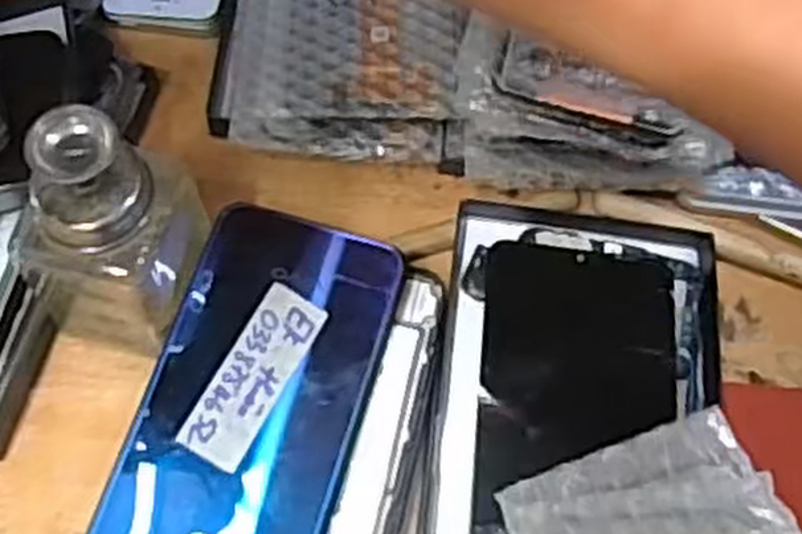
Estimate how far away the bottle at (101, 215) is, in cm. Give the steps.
Edges: (105, 113), (107, 344)
Physical size ≈ 8.2 cm
Size in the image = √((107 - 105)² + (344 - 113)²) = 231 px
Focal length ≈ 1040 px
Distance = focal length · physical size / size in the image = 1040 · 8.2 / 231 = 36.9 cm
